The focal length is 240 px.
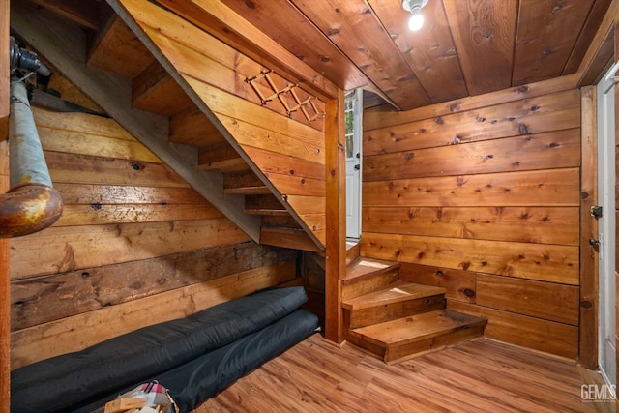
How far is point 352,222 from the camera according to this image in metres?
2.72

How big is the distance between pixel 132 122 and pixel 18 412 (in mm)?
1365

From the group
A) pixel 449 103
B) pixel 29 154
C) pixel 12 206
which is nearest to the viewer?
pixel 12 206

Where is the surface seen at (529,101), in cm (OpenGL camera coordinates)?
(155, 74, -171)

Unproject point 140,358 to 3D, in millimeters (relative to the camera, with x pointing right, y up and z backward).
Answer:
(-863, -776, -1242)

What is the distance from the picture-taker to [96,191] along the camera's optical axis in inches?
54.0

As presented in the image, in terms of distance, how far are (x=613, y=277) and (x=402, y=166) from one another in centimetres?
143

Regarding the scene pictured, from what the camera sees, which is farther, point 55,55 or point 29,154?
point 55,55

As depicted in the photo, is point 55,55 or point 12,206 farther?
point 55,55

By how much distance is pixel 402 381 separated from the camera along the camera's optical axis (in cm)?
141

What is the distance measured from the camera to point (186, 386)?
4.13 ft

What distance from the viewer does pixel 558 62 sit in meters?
1.43

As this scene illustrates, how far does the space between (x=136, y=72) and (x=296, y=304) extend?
184cm

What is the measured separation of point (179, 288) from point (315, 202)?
45.5 inches

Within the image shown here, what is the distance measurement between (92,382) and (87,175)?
1.02 meters

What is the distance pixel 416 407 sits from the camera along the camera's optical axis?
4.05 feet

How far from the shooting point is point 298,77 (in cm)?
142

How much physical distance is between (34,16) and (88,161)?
0.64 metres

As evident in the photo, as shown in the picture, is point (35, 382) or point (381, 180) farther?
point (381, 180)

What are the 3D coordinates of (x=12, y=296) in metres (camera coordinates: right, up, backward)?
(-1.38, -0.42, -1.12)

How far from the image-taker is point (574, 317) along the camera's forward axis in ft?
5.16

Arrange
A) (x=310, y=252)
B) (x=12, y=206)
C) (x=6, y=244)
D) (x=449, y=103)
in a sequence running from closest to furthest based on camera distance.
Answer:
(x=12, y=206) < (x=6, y=244) < (x=449, y=103) < (x=310, y=252)

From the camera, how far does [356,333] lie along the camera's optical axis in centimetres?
172
